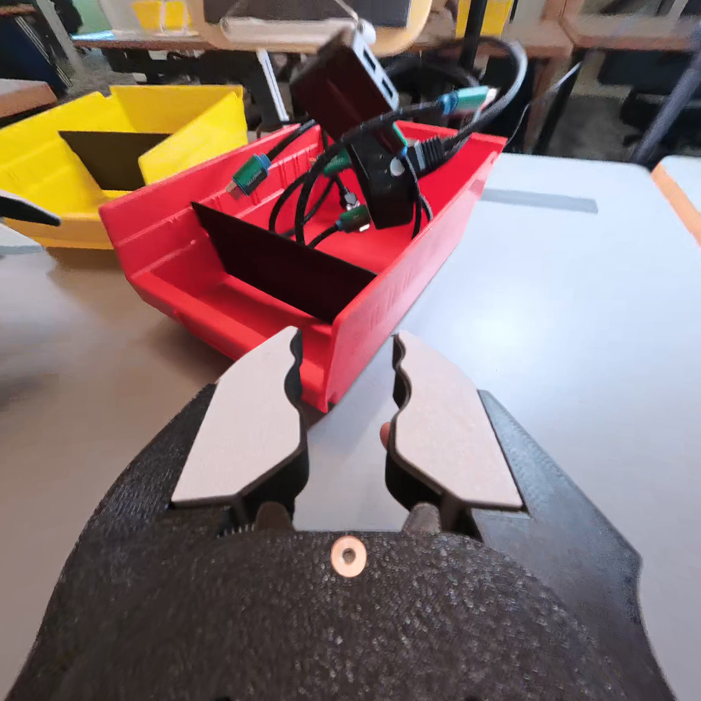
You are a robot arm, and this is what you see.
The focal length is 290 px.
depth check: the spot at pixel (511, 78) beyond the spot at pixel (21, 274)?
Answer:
Yes
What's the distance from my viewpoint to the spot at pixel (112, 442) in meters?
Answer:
0.212 metres
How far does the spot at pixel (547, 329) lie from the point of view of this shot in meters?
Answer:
0.267 metres
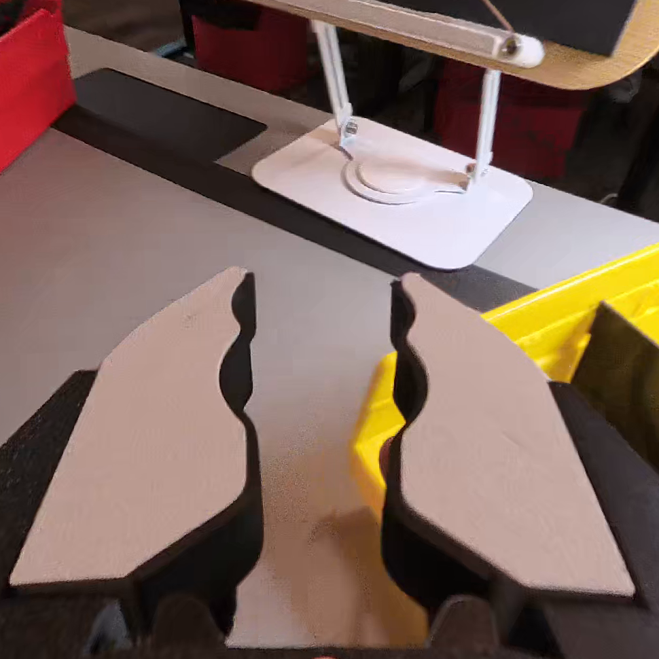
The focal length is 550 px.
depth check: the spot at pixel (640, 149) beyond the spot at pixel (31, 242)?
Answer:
Yes
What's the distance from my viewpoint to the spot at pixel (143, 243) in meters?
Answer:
0.438 metres
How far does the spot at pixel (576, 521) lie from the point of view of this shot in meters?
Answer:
0.071 metres
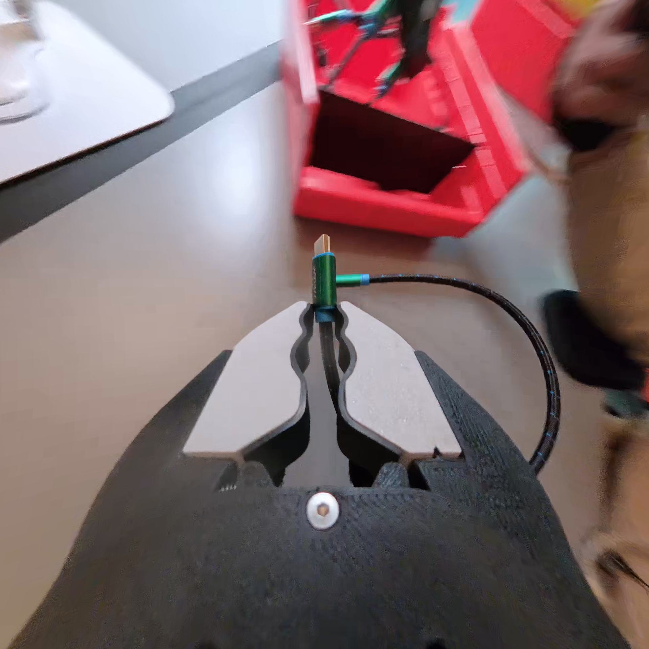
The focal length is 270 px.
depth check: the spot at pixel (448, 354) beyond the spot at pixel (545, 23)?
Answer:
No
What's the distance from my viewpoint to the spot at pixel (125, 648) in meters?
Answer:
0.036 metres
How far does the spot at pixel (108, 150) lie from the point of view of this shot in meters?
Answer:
0.232 metres
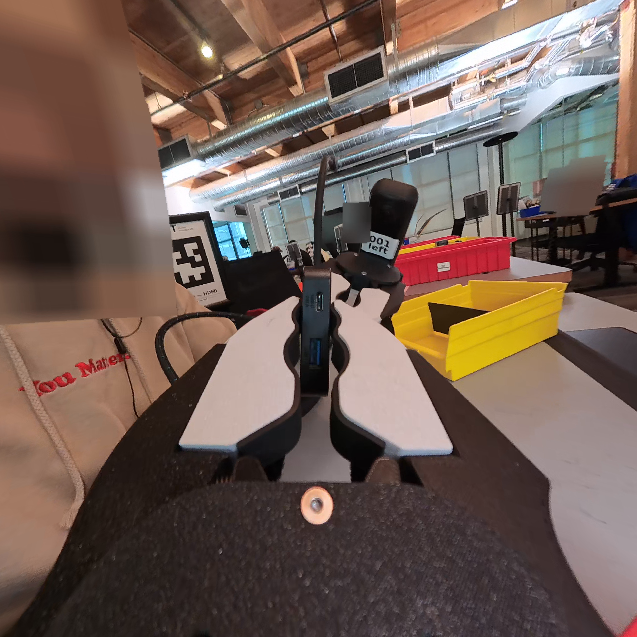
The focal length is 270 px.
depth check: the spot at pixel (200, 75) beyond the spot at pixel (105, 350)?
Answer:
Yes
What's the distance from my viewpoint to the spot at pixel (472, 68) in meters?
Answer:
3.305 metres
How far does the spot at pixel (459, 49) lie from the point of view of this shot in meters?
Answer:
2.808 metres
